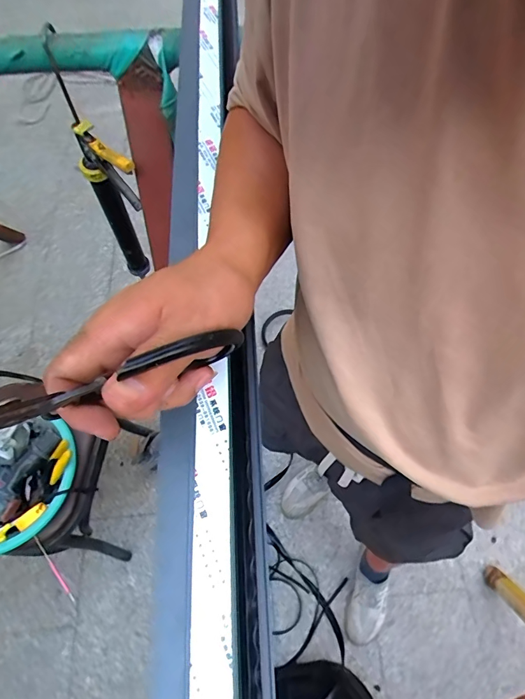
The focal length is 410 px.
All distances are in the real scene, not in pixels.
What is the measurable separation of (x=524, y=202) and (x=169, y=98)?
0.688m

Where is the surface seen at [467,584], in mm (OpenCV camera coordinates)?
(634, 727, 1281)

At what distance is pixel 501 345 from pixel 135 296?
0.214 meters

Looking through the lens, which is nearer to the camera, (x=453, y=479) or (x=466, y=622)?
(x=453, y=479)

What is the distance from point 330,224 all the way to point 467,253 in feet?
0.293

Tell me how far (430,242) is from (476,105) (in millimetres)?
73

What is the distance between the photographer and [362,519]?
79.4 cm

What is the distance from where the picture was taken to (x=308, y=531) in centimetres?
137.4

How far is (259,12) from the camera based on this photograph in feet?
0.856

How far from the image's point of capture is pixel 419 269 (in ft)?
0.843

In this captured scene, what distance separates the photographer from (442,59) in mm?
187

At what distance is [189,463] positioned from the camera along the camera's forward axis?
11.34 inches

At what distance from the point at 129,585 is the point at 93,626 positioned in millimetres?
140

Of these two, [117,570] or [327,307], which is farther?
[117,570]

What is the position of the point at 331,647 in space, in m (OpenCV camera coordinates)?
(0.198, 0.857, 1.188)

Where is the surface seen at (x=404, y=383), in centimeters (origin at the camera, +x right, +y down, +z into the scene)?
(11.0, 2.7, 32.2)

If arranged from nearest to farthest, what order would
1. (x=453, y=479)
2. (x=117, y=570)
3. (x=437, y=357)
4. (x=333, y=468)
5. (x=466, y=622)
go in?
(x=437, y=357) < (x=453, y=479) < (x=333, y=468) < (x=466, y=622) < (x=117, y=570)

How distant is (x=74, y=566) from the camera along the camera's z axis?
136.1 cm

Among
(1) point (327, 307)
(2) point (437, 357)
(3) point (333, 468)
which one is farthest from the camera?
(3) point (333, 468)

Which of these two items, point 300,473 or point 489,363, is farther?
point 300,473

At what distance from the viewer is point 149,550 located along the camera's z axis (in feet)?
4.490

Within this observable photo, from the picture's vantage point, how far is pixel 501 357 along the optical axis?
0.245m

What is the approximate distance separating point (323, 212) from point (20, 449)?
914mm
